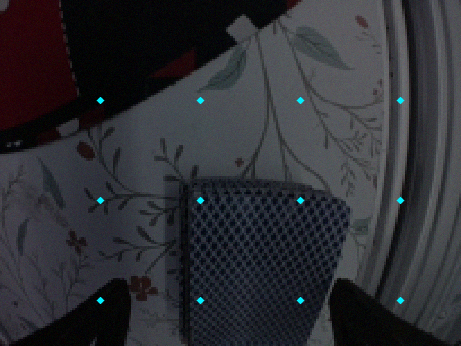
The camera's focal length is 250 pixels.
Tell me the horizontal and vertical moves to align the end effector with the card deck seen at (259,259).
1.2 centimetres to the right, then 1.6 centimetres up
